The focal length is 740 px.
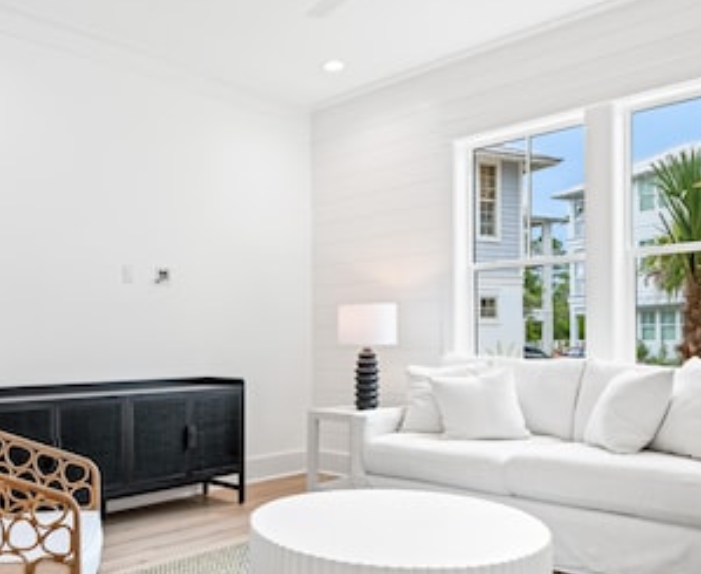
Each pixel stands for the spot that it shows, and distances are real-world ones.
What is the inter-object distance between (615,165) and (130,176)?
2784 mm

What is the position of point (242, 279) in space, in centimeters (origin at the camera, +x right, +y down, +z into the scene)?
(-77, -4, 512)

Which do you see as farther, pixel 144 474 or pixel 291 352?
pixel 291 352

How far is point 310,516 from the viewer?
2.54 meters

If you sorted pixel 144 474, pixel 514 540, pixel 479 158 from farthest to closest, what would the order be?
1. pixel 479 158
2. pixel 144 474
3. pixel 514 540

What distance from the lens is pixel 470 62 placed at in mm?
4902

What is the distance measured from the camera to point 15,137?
3901mm

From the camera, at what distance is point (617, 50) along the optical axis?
433 centimetres

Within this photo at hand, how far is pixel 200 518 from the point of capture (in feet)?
13.2

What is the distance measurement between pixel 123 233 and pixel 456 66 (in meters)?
2.36

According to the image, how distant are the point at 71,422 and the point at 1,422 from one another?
1.17 ft

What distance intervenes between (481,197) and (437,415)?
155 cm

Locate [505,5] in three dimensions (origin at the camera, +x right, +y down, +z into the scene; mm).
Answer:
(785, -1465, 4191)

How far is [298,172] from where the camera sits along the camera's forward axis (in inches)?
222

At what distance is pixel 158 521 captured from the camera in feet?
13.0

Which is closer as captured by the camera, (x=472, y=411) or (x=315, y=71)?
(x=472, y=411)

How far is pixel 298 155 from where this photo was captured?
18.5 ft

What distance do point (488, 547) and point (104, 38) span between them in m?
3.53

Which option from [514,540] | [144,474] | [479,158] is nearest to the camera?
[514,540]

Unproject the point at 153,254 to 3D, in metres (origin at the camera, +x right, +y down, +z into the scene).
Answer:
(-1.25, -0.20, 4.55)

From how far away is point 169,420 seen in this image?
406cm

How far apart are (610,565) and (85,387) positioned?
2785 mm
